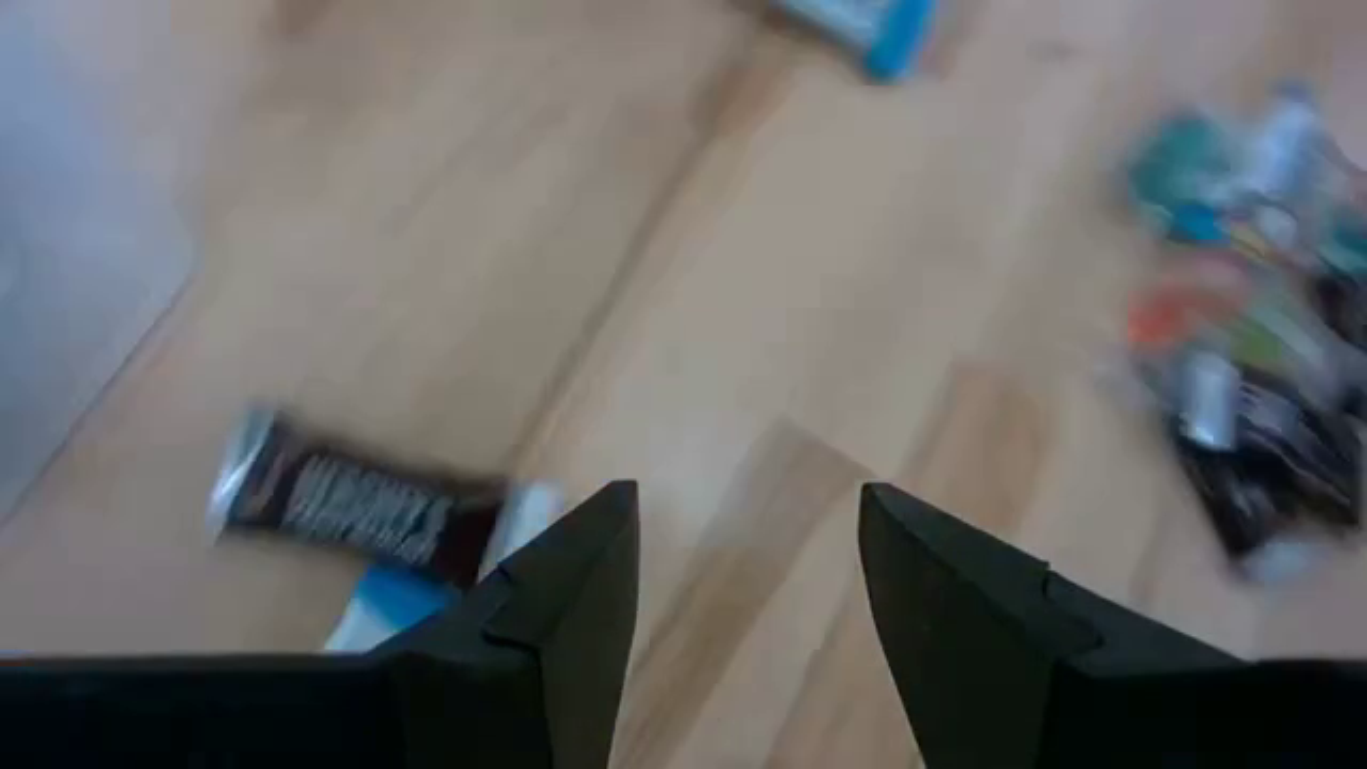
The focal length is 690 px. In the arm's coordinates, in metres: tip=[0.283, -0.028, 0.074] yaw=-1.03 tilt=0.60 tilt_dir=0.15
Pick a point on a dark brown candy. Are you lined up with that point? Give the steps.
Dark brown candy: pixel (351, 503)
Where the gripper would land if lowered straight down: (654, 518)
Error right in the image ≈ -0.074 m
Error up in the image ≈ 0.003 m
Image right, in the arm's axes = (cos(yaw), sin(yaw)) = (cos(-1.03), sin(-1.03)) = (0.515, -0.857)
Image up, in the arm's axes = (-sin(yaw), cos(yaw)) = (0.857, 0.515)
Move = error right * image right + error up * image up = -0.074 * (0.515, -0.857) + 0.003 * (0.857, 0.515) = (-0.036, 0.065) m
New position = tip + move = (0.283, -0.028) + (-0.036, 0.065) = (0.247, 0.037) m
Length of the move = sqrt((-0.036)^2 + 0.065^2) = 0.074 m
Lined up (within 0.02 m)? 0.074 >= 0.02, so no
